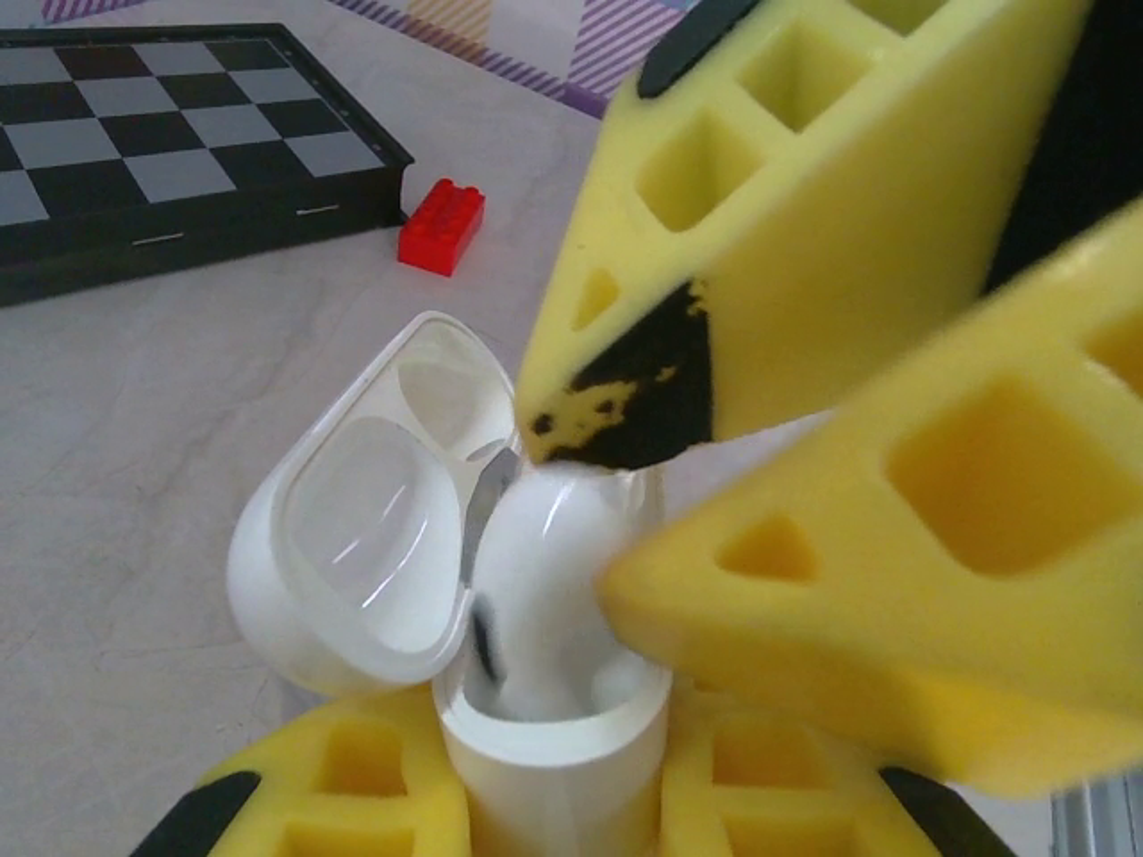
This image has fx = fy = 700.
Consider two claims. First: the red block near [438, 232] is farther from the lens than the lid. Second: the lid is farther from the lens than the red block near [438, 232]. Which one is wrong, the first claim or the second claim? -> the second claim
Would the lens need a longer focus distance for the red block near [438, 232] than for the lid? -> yes
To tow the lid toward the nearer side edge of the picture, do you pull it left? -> yes
